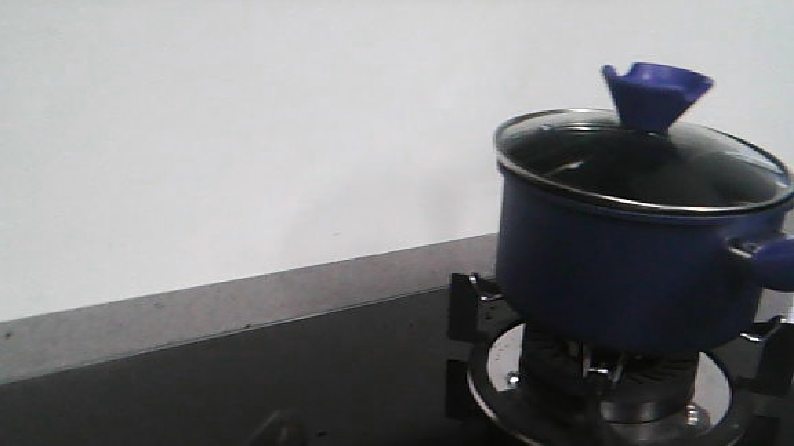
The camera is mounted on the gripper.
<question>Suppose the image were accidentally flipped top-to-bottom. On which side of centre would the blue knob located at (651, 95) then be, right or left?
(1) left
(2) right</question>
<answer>(2)</answer>
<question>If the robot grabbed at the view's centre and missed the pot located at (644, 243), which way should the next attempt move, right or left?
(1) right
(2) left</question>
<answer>(1)</answer>
